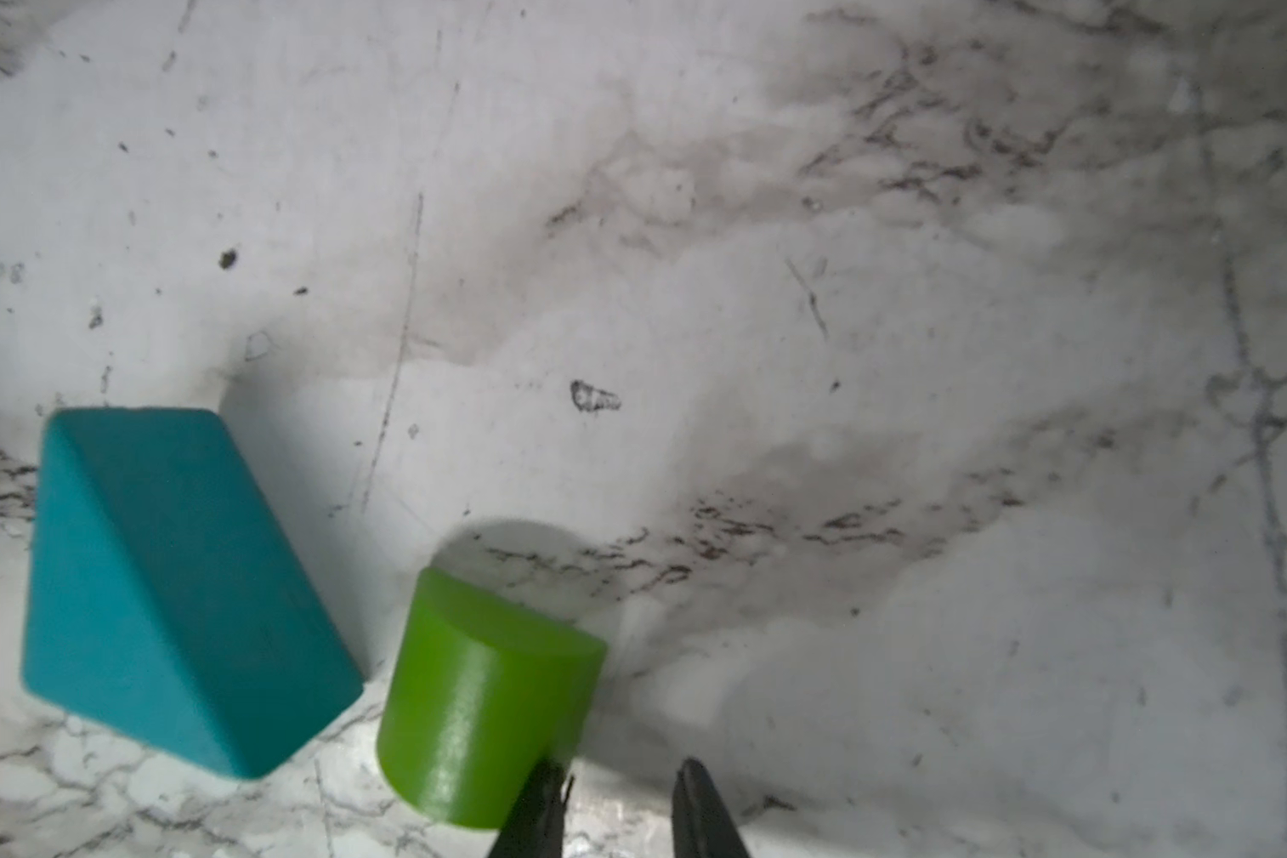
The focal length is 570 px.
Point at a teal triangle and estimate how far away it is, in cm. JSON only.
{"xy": [178, 642], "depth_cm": 8.3}
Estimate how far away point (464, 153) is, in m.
0.097
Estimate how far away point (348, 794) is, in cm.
11.2
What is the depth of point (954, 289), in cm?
8.7
